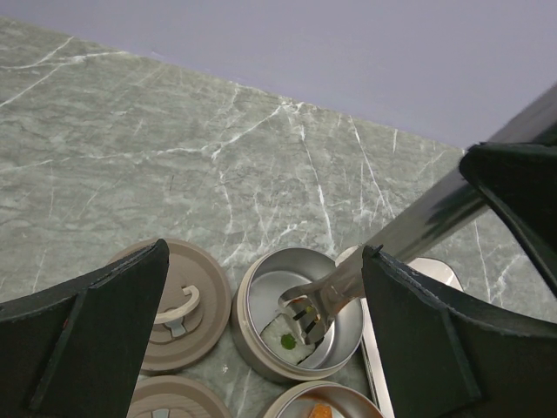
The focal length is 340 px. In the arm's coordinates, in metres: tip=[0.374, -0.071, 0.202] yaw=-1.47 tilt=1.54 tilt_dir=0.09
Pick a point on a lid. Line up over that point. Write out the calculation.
Lid: pixel (196, 300)
Spot straight below the gripper: (198, 352)
Error right in the image ≈ -0.010 m
Error up in the image ≈ 0.037 m
Image right, in the arm's axes = (cos(yaw), sin(yaw)) = (cos(-1.47), sin(-1.47)) = (0.101, -0.995)
Image up, in the arm's axes = (-sin(yaw), cos(yaw)) = (0.995, 0.101)
Move = error right × image right + error up × image up = -0.010 × (0.101, -0.995) + 0.037 × (0.995, 0.101) = (0.036, 0.014) m
Target = tip + move = (0.374, -0.071) + (0.036, 0.014) = (0.410, -0.057) m
Length of the move = √(0.036² + 0.014²) = 0.039 m
Lined up to begin with (within 0.02 m)? 0.039 ≥ 0.02, so no
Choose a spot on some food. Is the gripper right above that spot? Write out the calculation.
Food: pixel (277, 337)
Spot straight below the gripper: (198, 352)
Error right in the image ≈ 0.062 m
Error up in the image ≈ 0.015 m
Image right, in the arm's axes = (cos(yaw), sin(yaw)) = (cos(-1.47), sin(-1.47)) = (0.101, -0.995)
Image up, in the arm's axes = (-sin(yaw), cos(yaw)) = (0.995, 0.101)
Move = error right × image right + error up × image up = 0.062 × (0.101, -0.995) + 0.015 × (0.995, 0.101) = (0.021, -0.060) m
Target = tip + move = (0.374, -0.071) + (0.021, -0.060) = (0.395, -0.131) m
Length of the move = √(0.021² + (-0.060)²) = 0.064 m
Lined up (within 0.02 m)? 0.064 ≥ 0.02, so no
